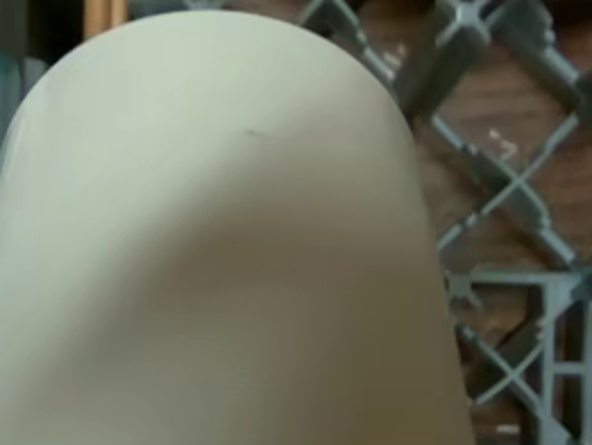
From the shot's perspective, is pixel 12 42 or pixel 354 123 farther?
pixel 12 42

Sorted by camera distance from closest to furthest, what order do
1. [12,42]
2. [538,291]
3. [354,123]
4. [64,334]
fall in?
[64,334] → [354,123] → [12,42] → [538,291]

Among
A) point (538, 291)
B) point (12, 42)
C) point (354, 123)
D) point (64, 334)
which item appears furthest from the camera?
point (538, 291)

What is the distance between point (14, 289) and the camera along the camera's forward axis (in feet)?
0.263

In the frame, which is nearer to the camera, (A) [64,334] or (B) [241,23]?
(A) [64,334]

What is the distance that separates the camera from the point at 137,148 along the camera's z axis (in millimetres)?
84

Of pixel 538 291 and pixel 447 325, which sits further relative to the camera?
pixel 538 291

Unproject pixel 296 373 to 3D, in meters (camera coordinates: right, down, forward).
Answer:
(0.000, 0.015, 0.072)

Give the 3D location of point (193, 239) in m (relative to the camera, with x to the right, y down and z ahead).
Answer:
(-0.011, 0.002, 0.077)

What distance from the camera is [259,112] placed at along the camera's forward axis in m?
0.088

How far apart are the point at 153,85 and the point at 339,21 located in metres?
0.139

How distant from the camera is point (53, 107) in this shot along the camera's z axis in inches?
3.68

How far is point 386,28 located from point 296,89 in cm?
15.8

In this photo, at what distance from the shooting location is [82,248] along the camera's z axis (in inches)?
3.08

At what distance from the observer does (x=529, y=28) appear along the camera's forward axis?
0.712 ft

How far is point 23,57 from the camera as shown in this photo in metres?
0.182

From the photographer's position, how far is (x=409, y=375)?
0.261ft

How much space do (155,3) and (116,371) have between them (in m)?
0.179

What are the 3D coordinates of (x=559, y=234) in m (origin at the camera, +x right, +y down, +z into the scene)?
(0.081, 0.004, 0.239)

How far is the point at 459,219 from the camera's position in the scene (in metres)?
0.235

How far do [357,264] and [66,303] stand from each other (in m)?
0.032

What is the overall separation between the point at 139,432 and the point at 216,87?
4.2 cm

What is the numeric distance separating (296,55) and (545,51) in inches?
5.85
